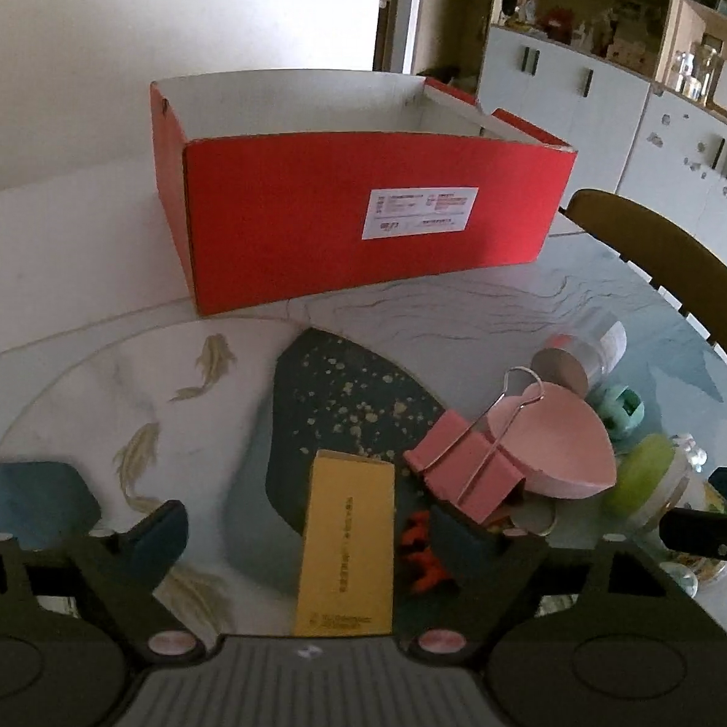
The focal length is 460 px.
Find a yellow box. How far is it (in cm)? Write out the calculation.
Position in the image: (348, 541)
Opposite edges: (304, 542), (393, 552)
Apparent size = √((393 − 304)² + (552 − 542)²) = 90 px
Actual size ≈ 2.9 cm
Distance = focal length × actual size ÷ apparent size = 460 × 2.9 ÷ 90 = 14.8 cm
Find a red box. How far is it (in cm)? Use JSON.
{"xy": [269, 164], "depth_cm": 19.6}
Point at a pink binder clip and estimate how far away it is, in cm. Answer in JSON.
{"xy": [454, 444], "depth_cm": 18.4}
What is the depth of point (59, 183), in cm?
39.4
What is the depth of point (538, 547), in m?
0.084
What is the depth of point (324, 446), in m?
0.205
